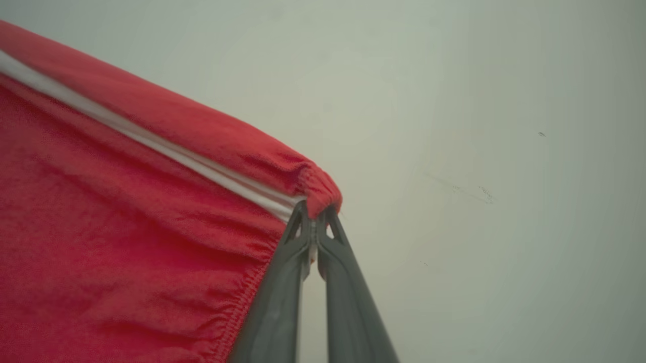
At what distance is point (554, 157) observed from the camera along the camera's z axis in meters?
0.34

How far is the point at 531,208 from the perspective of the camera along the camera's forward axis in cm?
34.0
